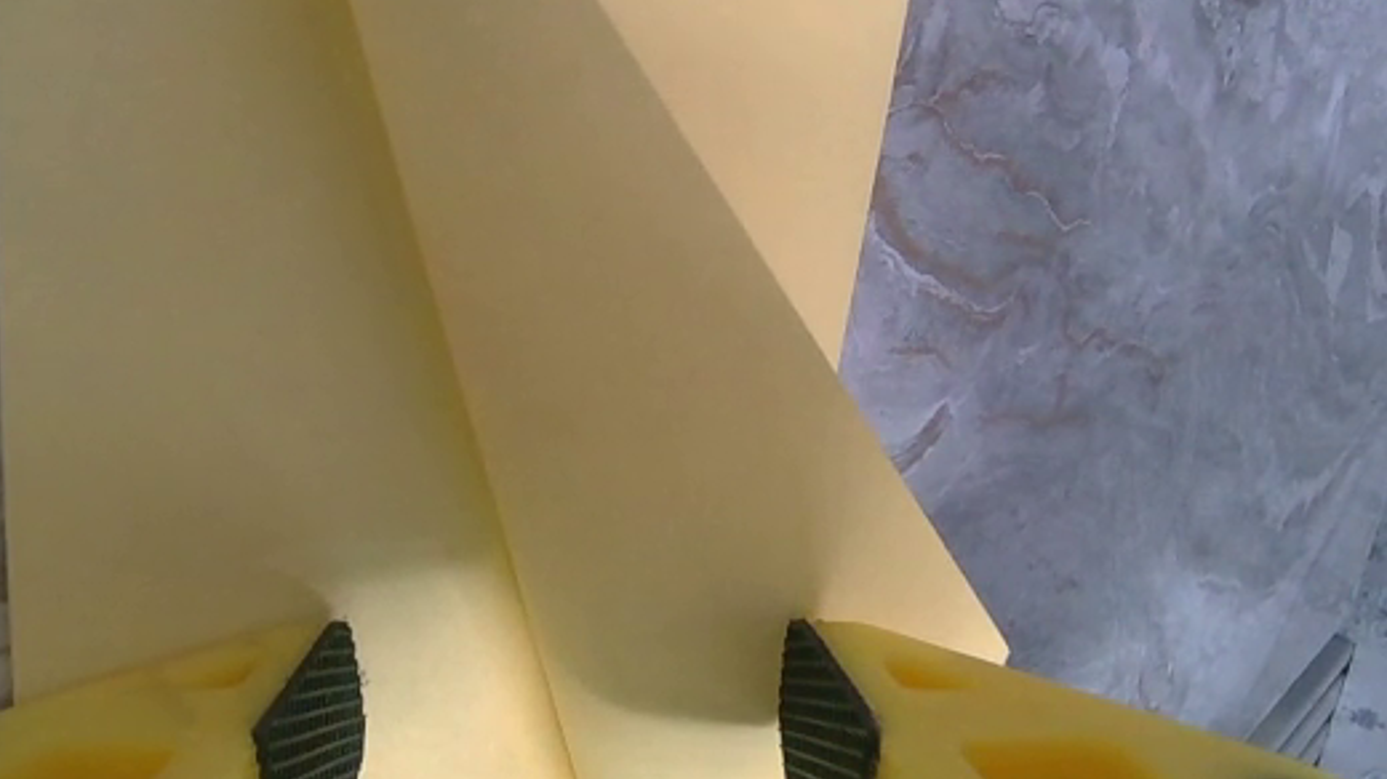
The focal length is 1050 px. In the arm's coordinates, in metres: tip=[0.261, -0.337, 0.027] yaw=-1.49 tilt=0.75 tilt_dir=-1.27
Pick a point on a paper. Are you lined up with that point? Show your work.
Paper: pixel (292, 297)
Where the gripper would land if lowered vertically: (506, 635)
Offset right in the picture ≈ -0.016 m
Offset up in the picture ≈ 0.036 m
Picture right, in the arm's axes = (cos(yaw), sin(yaw)) = (cos(-1.49), sin(-1.49)) = (0.081, -0.997)
Picture up, in the arm's axes = (-sin(yaw), cos(yaw)) = (0.997, 0.081)
Move = offset right × picture right + offset up × picture up = -0.016 × (0.081, -0.997) + 0.036 × (0.997, 0.081) = (0.035, 0.019) m
New position = tip + move = (0.261, -0.337) + (0.035, 0.019) = (0.296, -0.318) m
Distance to move = √(0.035² + 0.019²) = 0.040 m
Lined up (within 0.02 m)? 0.040 ≥ 0.02, so no
